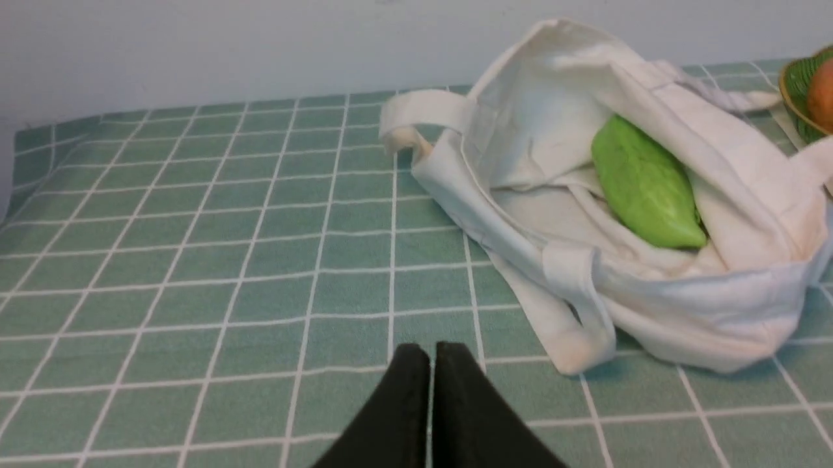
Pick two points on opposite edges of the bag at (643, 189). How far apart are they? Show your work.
Actual span ~ 22.3 cm
Edge pixels: (524, 37), (772, 353)
Span in the image = sqrt((772 - 524)**2 + (353 - 37)**2) = 402 px
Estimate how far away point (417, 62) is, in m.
0.542
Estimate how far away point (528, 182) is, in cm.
40.0
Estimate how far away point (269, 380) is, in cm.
29.6
